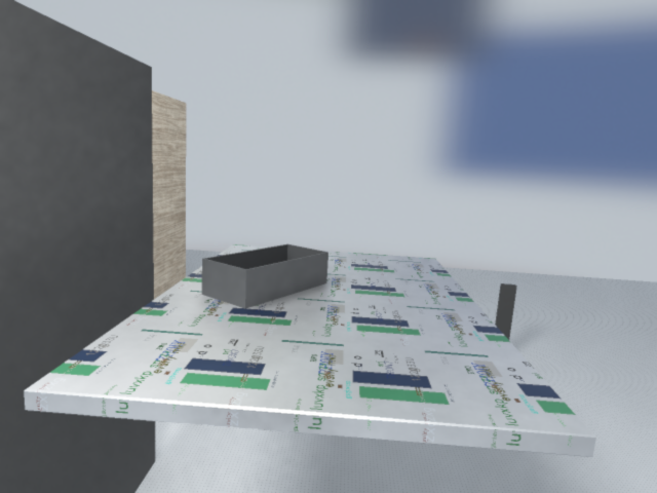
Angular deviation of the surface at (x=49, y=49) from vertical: 0 deg
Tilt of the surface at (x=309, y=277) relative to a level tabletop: 90 deg
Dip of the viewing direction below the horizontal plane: 11 deg
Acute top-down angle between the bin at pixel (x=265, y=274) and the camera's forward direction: 35 deg
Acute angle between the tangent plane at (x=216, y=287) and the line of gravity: 0 deg
